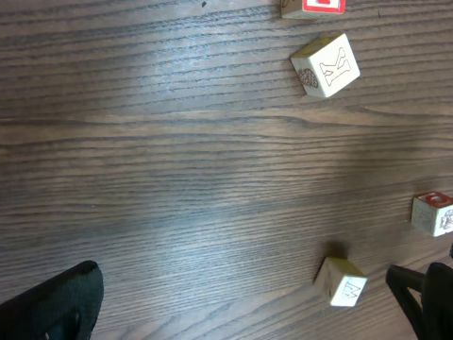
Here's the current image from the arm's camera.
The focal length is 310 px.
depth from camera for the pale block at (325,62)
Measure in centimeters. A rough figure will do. 19
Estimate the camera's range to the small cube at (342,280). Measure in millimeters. 262
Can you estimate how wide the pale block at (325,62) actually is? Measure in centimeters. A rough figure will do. 4
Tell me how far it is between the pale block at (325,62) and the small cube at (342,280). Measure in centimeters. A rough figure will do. 18
